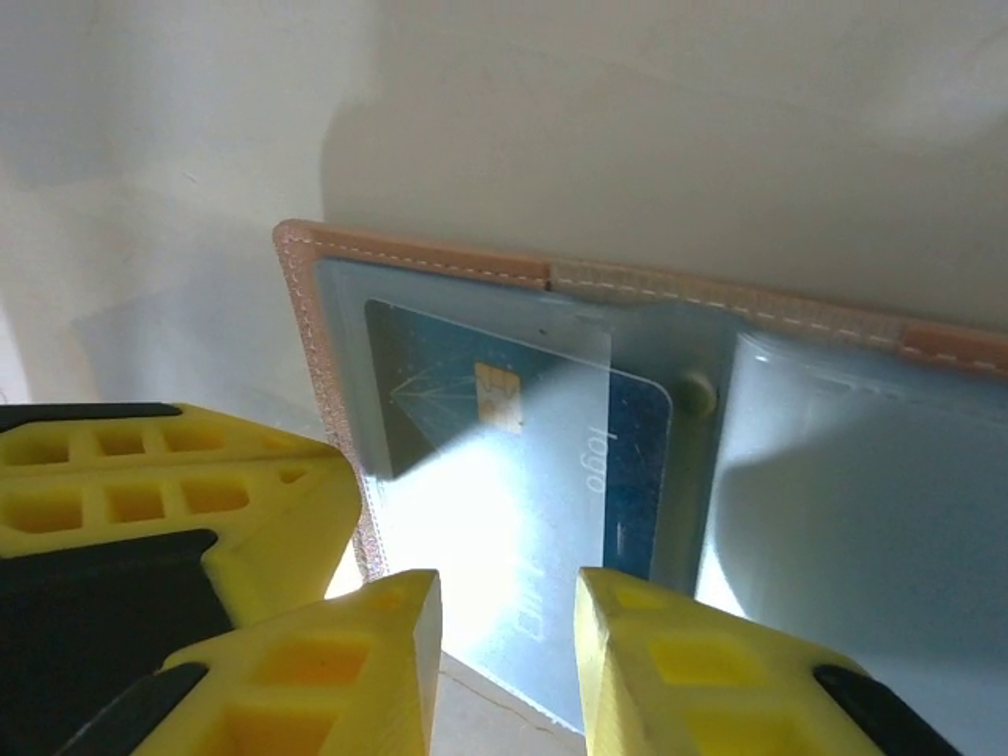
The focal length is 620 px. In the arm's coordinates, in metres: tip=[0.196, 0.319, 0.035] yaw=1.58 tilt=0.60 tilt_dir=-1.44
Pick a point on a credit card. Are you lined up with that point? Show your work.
Credit card: pixel (630, 449)
Spot straight below the gripper: (550, 551)
Gap right in the image ≈ 0.011 m
Gap up in the image ≈ 0.026 m
Image right, in the arm's axes = (cos(yaw), sin(yaw)) = (cos(1.58), sin(1.58)) = (-0.009, 1.000)
Image up, in the arm's axes = (-sin(yaw), cos(yaw)) = (-1.000, -0.009)
Move = gap right × image right + gap up × image up = 0.011 × (-0.009, 1.000) + 0.026 × (-1.000, -0.009) = (-0.026, 0.011) m
New position = tip + move = (0.196, 0.319) + (-0.026, 0.011) = (0.170, 0.330) m
Distance to move = √((-0.026)² + 0.011²) = 0.028 m
Lined up (within 0.02 m)? 0.028 ≥ 0.02, so no
